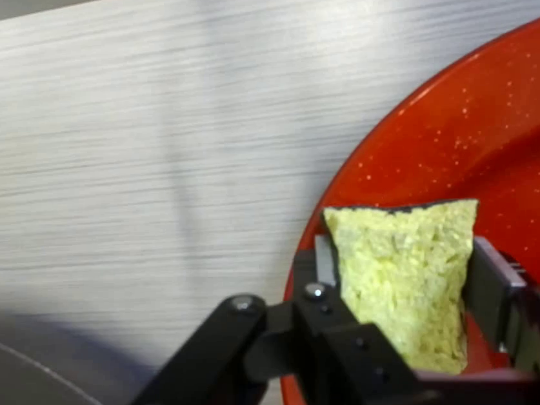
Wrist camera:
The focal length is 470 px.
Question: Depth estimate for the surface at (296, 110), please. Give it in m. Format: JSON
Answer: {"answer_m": 0.19}

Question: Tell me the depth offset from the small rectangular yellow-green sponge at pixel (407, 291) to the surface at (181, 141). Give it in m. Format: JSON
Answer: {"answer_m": 0.05}

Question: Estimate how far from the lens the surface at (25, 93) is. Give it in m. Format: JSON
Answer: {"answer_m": 0.22}

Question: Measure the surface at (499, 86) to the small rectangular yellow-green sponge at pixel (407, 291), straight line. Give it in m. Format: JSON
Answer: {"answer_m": 0.07}

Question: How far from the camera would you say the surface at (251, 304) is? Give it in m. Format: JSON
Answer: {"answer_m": 0.12}

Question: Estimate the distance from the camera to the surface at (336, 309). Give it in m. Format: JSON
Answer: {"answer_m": 0.12}

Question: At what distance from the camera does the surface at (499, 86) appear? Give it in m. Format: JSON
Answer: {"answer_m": 0.14}

